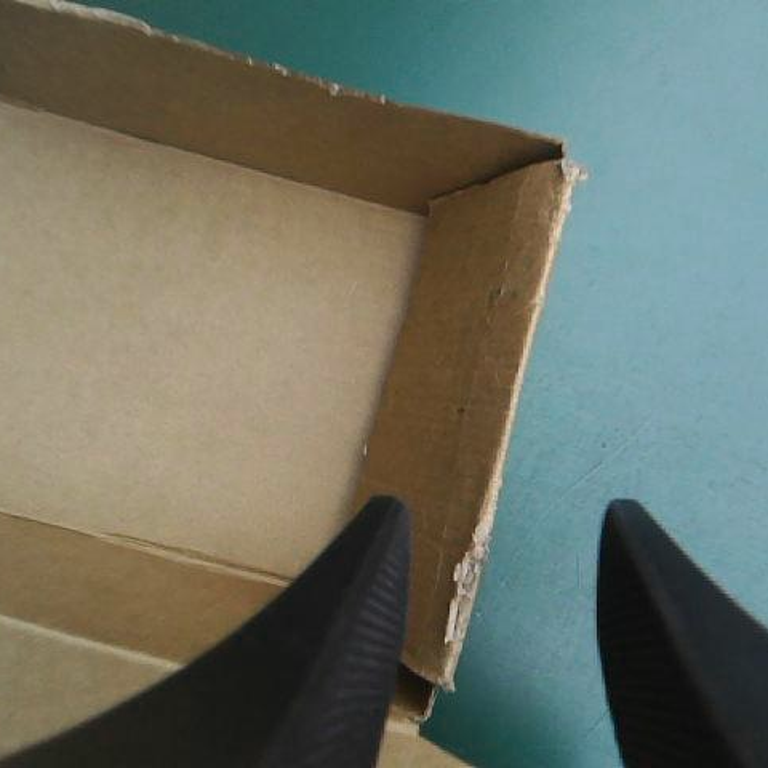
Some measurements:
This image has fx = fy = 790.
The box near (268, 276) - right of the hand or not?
no
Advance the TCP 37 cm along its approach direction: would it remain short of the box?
no
